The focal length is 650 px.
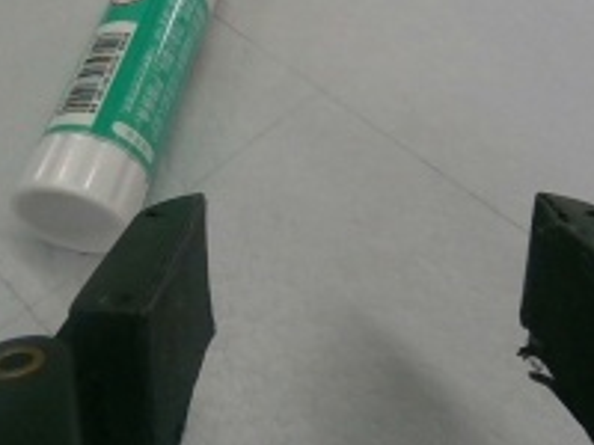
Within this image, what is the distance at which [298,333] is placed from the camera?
137 millimetres

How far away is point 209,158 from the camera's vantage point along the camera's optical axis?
16.2 cm

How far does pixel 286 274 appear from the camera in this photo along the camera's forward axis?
145 millimetres

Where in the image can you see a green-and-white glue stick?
(126, 75)

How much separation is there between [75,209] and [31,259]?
0.023 meters

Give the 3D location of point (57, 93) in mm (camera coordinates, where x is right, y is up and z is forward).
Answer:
(-64, 35, 173)

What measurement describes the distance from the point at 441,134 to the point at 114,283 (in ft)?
0.378

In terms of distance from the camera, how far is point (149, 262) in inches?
3.12

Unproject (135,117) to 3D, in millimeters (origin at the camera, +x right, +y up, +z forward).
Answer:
(-35, 23, 139)

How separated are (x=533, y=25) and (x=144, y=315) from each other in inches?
6.68

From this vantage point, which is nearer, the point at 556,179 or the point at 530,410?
the point at 530,410

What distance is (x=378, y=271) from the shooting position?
5.75 inches

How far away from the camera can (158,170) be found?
0.521 ft

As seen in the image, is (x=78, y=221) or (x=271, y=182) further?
(x=271, y=182)

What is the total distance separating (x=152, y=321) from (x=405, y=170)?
0.103 meters

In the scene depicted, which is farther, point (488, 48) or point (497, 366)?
point (488, 48)

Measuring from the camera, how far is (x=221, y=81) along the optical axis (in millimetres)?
177

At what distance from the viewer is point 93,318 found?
69 millimetres
